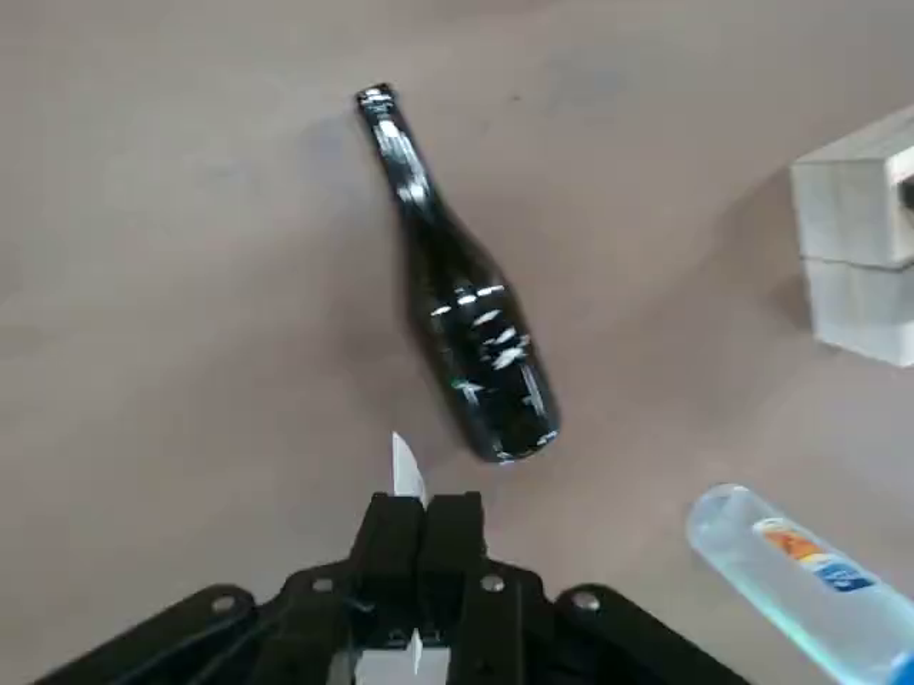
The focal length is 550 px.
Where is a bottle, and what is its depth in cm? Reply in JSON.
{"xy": [464, 314], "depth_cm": 40.0}
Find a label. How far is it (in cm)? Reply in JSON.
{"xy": [833, 570], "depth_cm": 47.6}
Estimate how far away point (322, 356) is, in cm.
45.7
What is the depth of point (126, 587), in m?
0.469
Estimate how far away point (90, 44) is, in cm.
35.9
